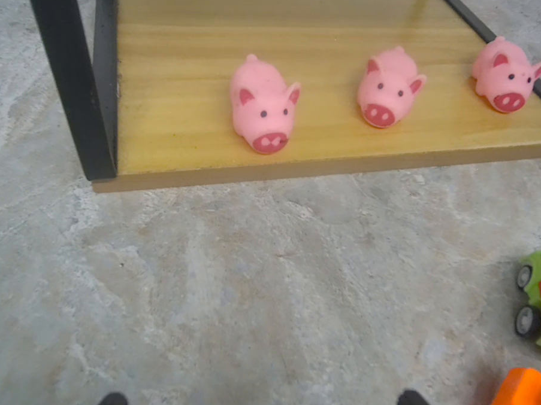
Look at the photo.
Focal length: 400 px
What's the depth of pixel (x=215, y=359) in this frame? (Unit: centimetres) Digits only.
15.3

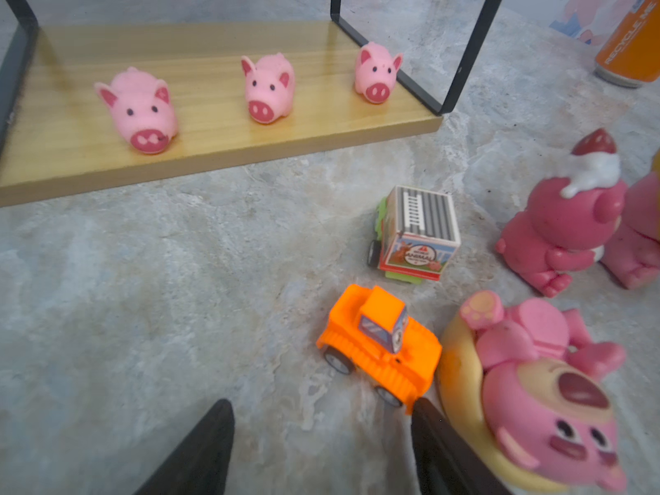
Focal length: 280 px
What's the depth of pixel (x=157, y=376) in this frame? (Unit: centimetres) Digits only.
10.4

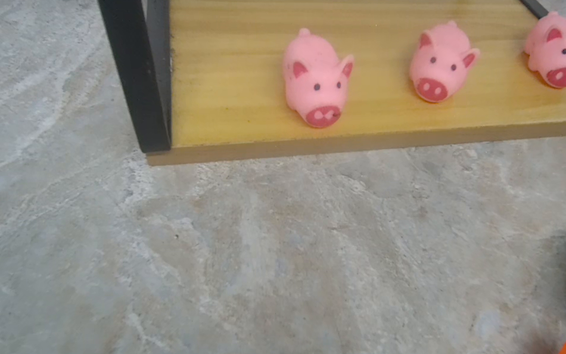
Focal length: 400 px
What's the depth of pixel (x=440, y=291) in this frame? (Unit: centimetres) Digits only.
16.6

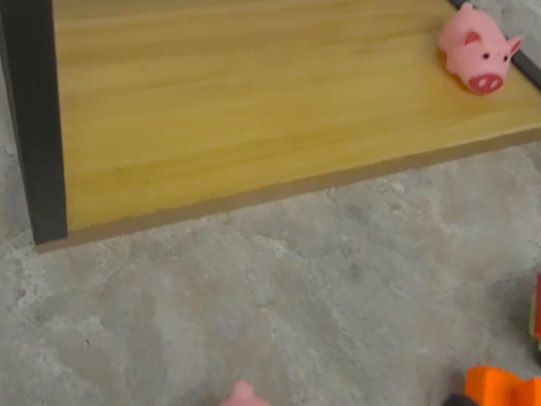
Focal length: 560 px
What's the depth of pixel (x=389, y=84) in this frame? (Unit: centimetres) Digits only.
31.0

